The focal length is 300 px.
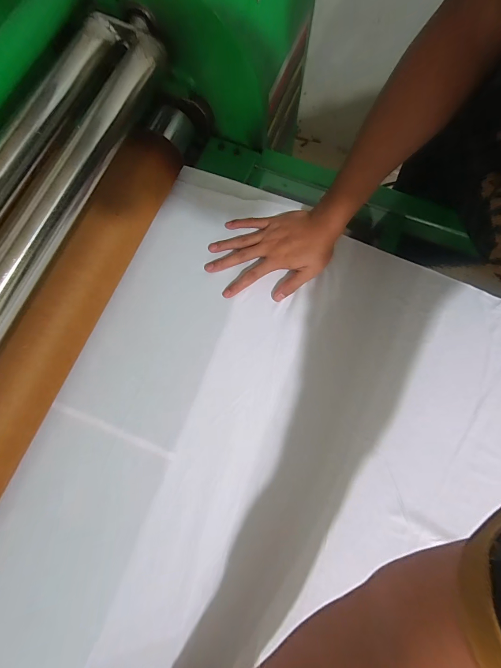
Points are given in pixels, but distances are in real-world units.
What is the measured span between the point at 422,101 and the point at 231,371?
429mm

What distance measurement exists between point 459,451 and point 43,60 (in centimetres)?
73.5

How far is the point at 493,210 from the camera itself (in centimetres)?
26.9

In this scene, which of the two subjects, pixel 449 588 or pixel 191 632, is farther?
pixel 191 632

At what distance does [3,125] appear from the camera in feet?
1.00

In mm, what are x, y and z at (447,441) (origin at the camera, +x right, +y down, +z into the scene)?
(278, 140, 465)

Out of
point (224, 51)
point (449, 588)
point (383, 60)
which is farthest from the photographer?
point (383, 60)

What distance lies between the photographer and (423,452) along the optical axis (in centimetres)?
46.3

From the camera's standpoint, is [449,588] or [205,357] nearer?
[449,588]

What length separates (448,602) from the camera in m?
0.24

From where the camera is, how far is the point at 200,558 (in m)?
0.45

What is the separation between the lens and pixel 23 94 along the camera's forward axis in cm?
30.1

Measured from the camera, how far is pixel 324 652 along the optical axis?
0.29 meters

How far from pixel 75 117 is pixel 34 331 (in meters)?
0.28

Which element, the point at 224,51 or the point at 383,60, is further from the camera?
the point at 383,60

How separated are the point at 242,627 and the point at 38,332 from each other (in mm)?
450

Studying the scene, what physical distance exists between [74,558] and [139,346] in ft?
0.88

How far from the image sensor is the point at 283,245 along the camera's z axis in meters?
0.45

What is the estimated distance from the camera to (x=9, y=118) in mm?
307

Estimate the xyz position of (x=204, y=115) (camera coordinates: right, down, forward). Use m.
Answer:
(-0.078, -0.376, 0.455)

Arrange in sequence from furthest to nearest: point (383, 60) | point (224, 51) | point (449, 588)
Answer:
point (383, 60), point (224, 51), point (449, 588)

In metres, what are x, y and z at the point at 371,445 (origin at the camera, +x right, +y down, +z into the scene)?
(0.170, 0.145, 0.464)

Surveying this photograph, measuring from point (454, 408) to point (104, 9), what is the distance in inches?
28.55
